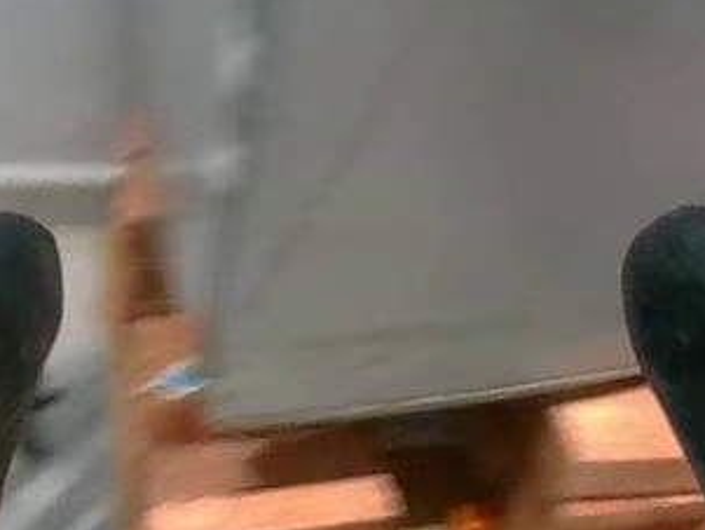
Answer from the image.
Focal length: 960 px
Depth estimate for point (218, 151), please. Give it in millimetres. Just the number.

595

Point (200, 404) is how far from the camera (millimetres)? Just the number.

755

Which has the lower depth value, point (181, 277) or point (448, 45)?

point (448, 45)

